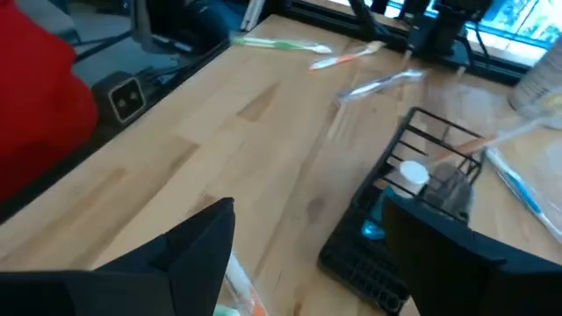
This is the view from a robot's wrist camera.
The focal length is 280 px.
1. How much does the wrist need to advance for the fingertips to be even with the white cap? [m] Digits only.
0.099
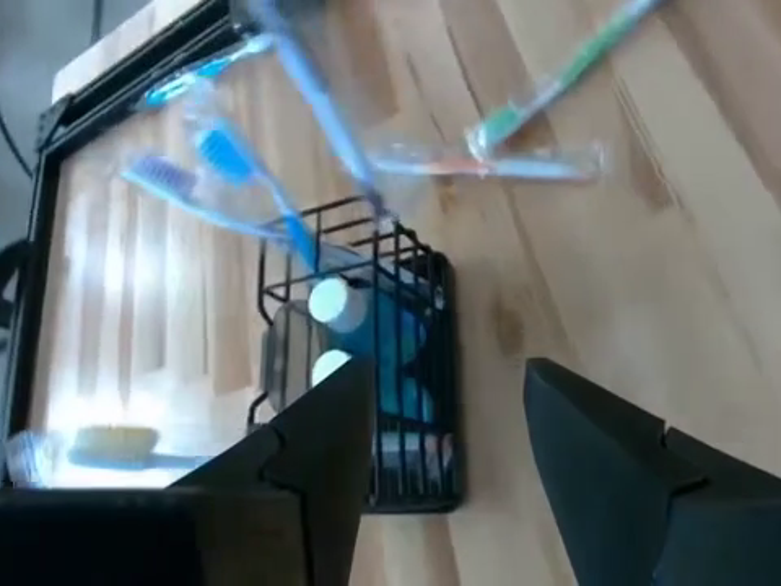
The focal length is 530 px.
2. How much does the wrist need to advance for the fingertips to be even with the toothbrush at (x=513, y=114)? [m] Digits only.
0.271
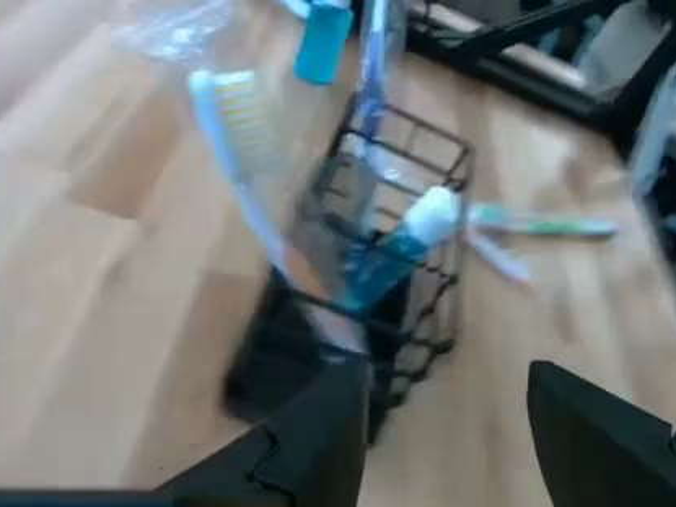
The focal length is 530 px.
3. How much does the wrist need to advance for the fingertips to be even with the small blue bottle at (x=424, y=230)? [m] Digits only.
0.153
